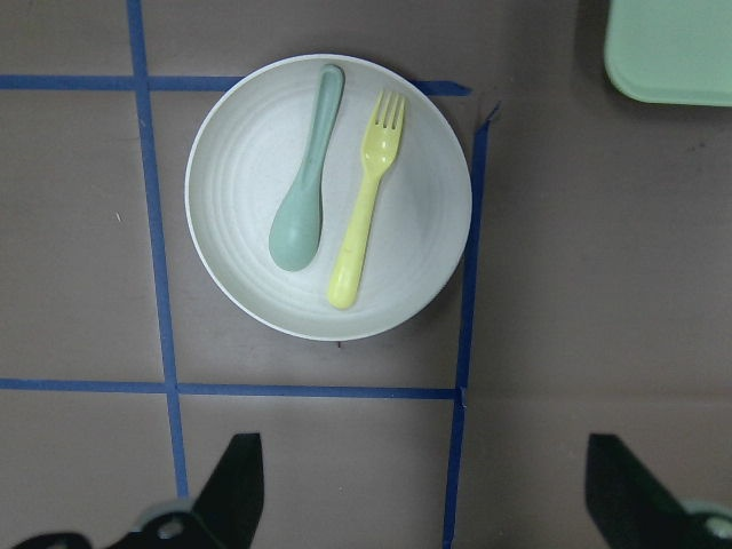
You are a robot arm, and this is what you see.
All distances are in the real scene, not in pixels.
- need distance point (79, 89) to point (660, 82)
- Somewhere around 15.8in.
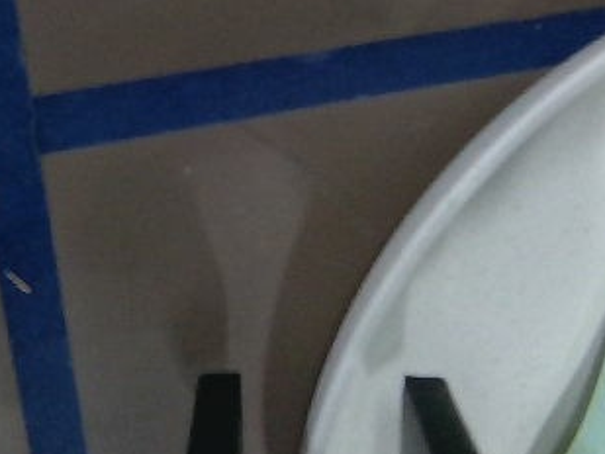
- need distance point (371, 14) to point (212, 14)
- Somewhere around 1.2in.
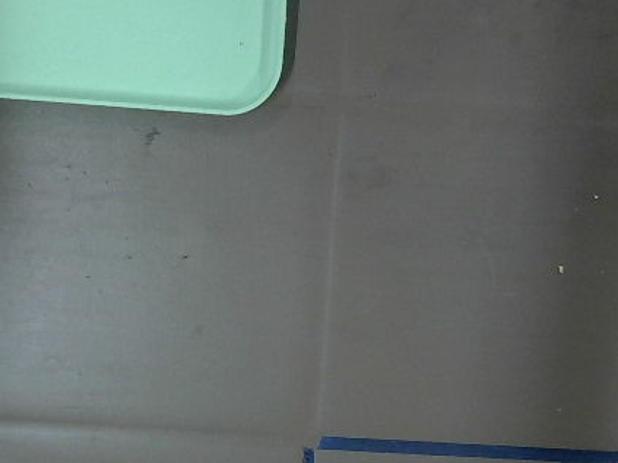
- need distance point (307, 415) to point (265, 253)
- Somewhere around 4.7in.
